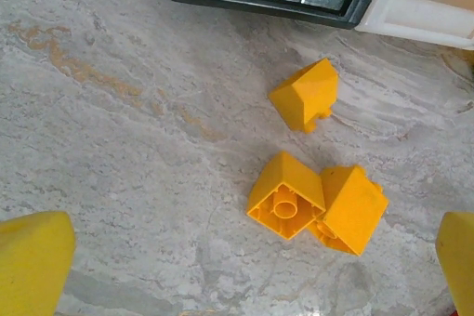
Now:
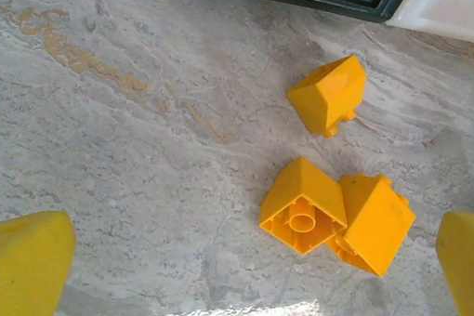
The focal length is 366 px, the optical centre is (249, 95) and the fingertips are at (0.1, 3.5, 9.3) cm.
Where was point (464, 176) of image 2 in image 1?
[437, 166]
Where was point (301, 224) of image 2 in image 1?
[284, 211]
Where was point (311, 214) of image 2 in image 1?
[293, 201]
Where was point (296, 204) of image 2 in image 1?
[279, 192]
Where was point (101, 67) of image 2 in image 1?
[100, 76]
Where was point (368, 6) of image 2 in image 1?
[337, 15]
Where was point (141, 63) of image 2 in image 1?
[136, 72]
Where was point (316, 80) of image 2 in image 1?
[292, 81]
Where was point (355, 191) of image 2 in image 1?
[333, 181]
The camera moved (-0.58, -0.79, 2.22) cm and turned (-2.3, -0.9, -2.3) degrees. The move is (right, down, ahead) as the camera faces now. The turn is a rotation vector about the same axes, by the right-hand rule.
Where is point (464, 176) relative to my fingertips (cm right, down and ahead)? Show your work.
Same point in image 1: (437, 166)
Lens distortion: small
With the camera's turn undone = (437, 166) rotated by (2.3, 0.9, 2.3) degrees = (440, 159)
Disparity in x = 440 − 464 = -24 px
Pixels from centre = 440 − 249 = 191 px
Depth = (focal length × move right − pixels from centre × move ahead) ÷ disparity = (366 × (-0.58) − 191 × 2.22) ÷ (-24) = (-212.28 − 424.02) ÷ (-24) = -636.3 ÷ (-24) = 26.5 cm
Right of the camera = (x − centre x) × depth ÷ focal length = (464 − 249) × 26.5 ÷ 366 = 15.6 cm
Down from the camera = (y − centre y) × depth ÷ focal length = (176 − 95) × 26.5 ÷ 366 = 5.9 cm
From the fingertips = (right, down, depth) − fingertips = (15.6, 5.9, 26.5) − (0.1, 3.5, 9.3) = (15.5, 2.4, 17.2) cm
Would the fingertips close on that exact spot? no
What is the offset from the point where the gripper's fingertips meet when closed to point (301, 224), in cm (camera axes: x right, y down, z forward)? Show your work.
Same point in image 1: (284, 211)
Lens distortion: small
With the camera's turn undone = (284, 211) rotated by (2.3, 0.9, 2.3) degrees = (285, 197)
Disparity in y = 197 − 224 = -27 px
Pixels from centre = 197 − 95 = 102 px
Depth = (focal length × move down − pixels from centre × move ahead) ÷ disparity = (366 × (-0.79) − 102 × 2.22) ÷ (-27) = (-289.14 − 226.44) ÷ (-27) = -515.58 ÷ (-27) = 19.1 cm
Right of the camera = (x − centre x) × depth ÷ focal length = (301 − 249) × 19.1 ÷ 366 = 2.7 cm
Down from the camera = (y − centre y) × depth ÷ focal length = (224 − 95) × 19.1 ÷ 366 = 6.7 cm
From the fingertips = (right, down, depth) − fingertips = (2.7, 6.7, 19.1) − (0.1, 3.5, 9.3) = (2.6, 3.2, 9.8) cm
Would the fingertips close on that exact spot? no
